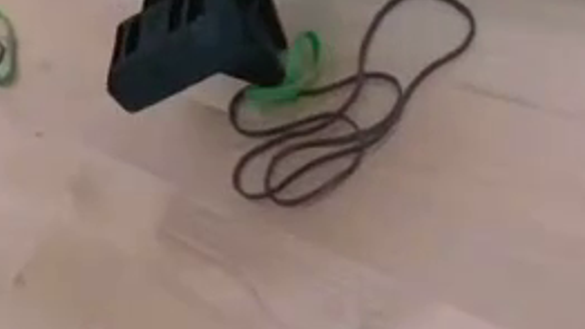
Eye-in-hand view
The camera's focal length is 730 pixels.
Measured in 3D, the distance from the spot at (x=483, y=1) to the spot at (x=65, y=16) is 0.261 m.
The direct distance between the spot at (x=367, y=104) and the spot at (x=211, y=139) works out to 0.083 m.
From where the picture was taken, the spot at (x=302, y=148) is about 0.369 m away.
The spot at (x=23, y=68) appears at a camera distance of 0.470 m.
The Euclidean distance from the spot at (x=59, y=90) to the spot at (x=23, y=68) measures 0.042 m.
From where the picture was taken, the spot at (x=211, y=139) is about 0.391 m away.
